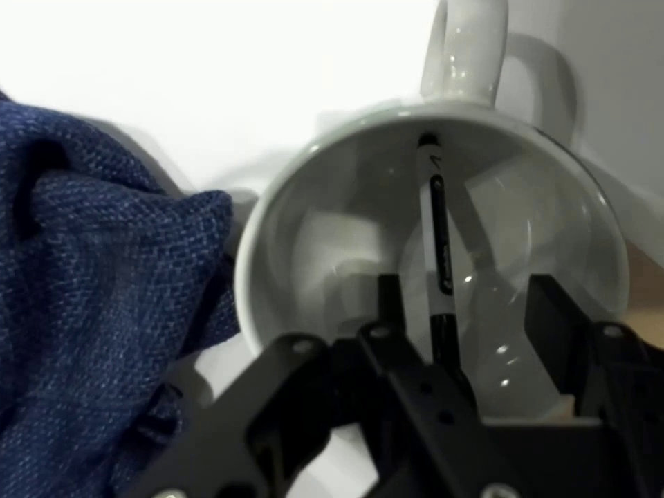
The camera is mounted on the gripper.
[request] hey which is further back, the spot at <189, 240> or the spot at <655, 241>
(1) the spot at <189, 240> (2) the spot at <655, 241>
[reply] 2
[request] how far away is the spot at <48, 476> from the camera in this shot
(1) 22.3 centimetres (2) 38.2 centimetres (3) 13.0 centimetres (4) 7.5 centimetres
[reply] 1
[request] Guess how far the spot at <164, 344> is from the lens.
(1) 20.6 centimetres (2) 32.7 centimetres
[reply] 1
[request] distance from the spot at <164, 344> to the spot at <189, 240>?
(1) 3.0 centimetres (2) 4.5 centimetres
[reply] 2
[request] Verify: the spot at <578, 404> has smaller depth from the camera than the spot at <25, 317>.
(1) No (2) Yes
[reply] 2
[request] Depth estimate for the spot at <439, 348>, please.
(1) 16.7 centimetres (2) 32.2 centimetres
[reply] 1
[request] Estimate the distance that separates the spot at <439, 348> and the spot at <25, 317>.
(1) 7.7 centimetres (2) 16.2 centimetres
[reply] 2
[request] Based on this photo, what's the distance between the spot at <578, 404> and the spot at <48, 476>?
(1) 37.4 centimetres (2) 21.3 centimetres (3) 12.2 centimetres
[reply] 2
